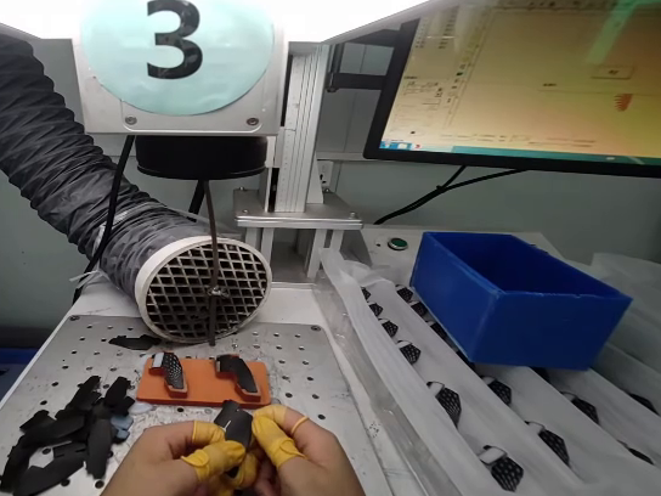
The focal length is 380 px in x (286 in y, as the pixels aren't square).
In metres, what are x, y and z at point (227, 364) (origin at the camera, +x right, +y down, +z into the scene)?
(-0.102, 0.153, 0.388)

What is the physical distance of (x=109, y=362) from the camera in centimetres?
37.5

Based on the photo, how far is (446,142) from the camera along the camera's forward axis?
0.518 m

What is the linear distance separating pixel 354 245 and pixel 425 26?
473 mm

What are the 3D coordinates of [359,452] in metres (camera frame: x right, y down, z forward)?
(0.017, 0.217, 0.362)

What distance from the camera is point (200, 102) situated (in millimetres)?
161

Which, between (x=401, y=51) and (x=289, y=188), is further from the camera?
(x=289, y=188)

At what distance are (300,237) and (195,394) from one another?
1.364ft

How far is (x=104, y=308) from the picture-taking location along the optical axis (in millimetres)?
467

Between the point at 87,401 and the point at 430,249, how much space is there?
41.3 centimetres

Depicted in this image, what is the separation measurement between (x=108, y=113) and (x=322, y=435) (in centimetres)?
30.0

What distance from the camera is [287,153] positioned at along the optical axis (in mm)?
503

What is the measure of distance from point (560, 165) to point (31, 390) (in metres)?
0.689

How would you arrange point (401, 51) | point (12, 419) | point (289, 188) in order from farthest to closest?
point (289, 188) > point (401, 51) > point (12, 419)

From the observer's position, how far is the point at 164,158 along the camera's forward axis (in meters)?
0.209

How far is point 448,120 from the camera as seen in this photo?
1.643 ft

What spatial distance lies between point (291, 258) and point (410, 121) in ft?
1.163

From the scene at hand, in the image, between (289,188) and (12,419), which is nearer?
(12,419)

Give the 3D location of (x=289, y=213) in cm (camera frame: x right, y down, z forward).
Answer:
(-5.9, -6.6, 56.1)

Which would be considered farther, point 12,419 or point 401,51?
point 401,51

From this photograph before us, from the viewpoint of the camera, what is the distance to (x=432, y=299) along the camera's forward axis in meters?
0.511

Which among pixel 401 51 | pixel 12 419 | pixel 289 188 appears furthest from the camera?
pixel 289 188

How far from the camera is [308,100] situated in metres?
0.470
